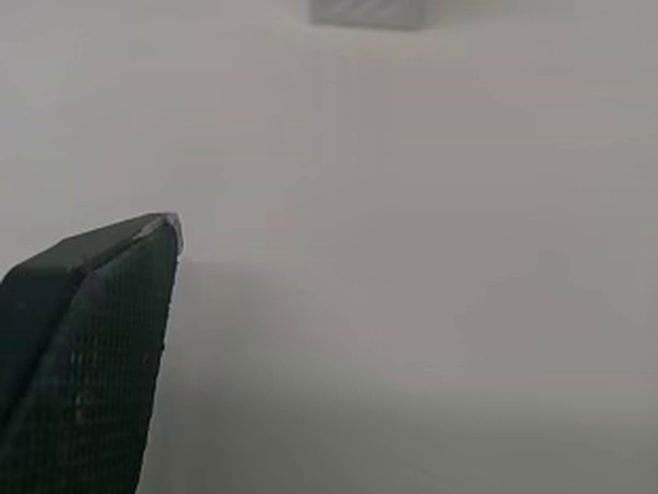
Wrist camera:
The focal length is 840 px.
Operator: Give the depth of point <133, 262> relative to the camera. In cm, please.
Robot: 8.7
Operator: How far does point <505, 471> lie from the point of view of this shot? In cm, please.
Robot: 9.5
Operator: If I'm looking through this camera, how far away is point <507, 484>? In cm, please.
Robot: 9.4
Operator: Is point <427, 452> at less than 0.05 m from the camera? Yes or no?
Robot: no
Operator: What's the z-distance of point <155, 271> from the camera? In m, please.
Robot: 0.093
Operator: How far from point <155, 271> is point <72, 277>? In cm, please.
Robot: 1.8
